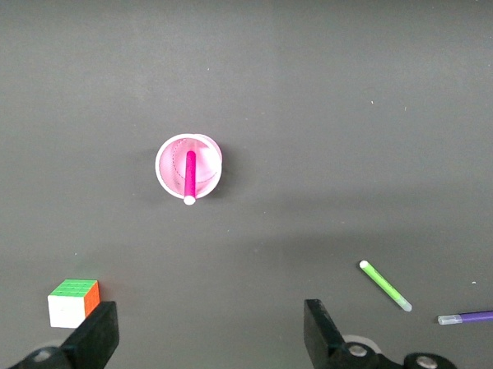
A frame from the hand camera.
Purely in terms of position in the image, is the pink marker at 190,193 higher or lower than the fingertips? The pink marker at 190,193 is higher in the image.
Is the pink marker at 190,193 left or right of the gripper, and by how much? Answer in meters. Lining my fingers up with the pink marker at 190,193 takes a sideways move of 0.046 meters to the left.
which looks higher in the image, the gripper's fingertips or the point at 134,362 The gripper's fingertips are higher in the image.
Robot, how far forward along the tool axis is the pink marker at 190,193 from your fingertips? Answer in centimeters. To be level with the pink marker at 190,193, the gripper must still advance 26.7 centimeters.
